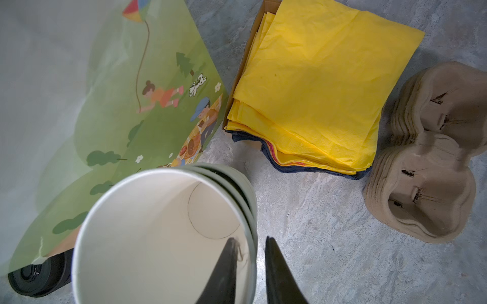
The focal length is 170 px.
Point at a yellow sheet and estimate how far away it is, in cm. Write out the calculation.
Pixel: (325, 67)
Endpoints: (254, 54), (383, 104)
Size in pixels = √((383 − 254)² + (104 − 54)²) = 138 px
Physical size ≈ 19.8 cm
Distance from the camera = focal length × physical size ÷ size in pixels = 170 × 19.8 ÷ 138 = 24.4 cm
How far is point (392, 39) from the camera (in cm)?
23.9
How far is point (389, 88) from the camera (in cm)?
24.0
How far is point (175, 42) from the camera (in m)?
0.128
